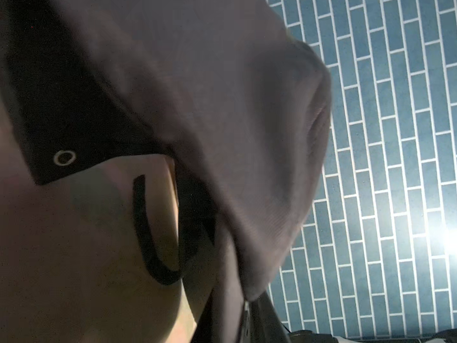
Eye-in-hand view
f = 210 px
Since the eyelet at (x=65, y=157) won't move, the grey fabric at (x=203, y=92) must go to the left in the image to meet it.
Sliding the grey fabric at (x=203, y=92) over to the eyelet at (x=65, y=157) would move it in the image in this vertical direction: down.
